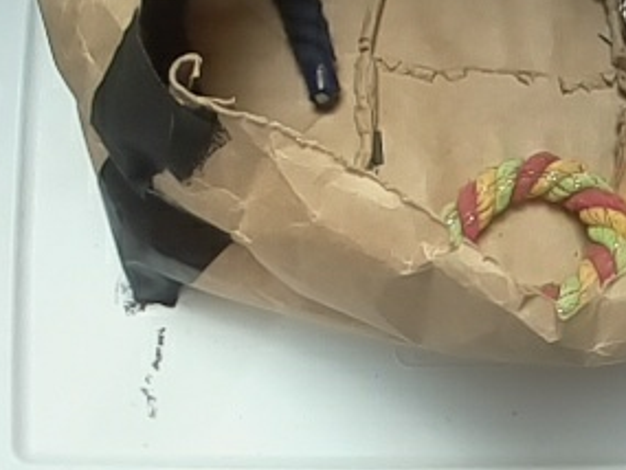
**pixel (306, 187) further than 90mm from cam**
yes

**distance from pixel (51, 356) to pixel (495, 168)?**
about 196mm

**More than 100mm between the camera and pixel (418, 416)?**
yes

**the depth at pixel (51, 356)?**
about 298mm

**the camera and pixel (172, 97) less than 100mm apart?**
no

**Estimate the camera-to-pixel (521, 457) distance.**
about 275mm

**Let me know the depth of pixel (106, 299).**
about 302mm

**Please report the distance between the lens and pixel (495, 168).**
about 293mm

